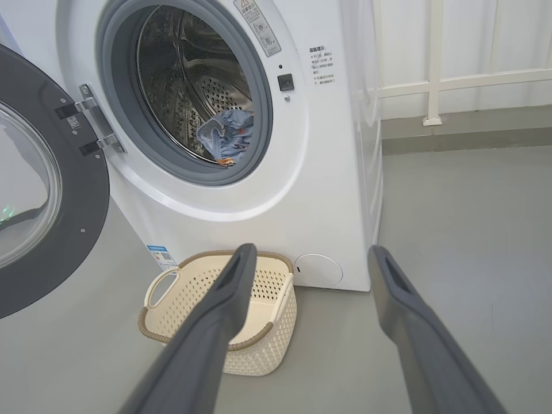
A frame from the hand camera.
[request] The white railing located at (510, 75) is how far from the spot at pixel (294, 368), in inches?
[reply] 46.7 in.
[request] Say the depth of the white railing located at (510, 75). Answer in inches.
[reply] 35.9 in.
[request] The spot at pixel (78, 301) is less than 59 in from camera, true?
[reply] Yep.
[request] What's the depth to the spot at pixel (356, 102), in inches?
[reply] 15.8 in.
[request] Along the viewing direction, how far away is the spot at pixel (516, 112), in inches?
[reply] 39.3 in.
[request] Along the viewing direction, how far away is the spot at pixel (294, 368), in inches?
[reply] 19.6 in.
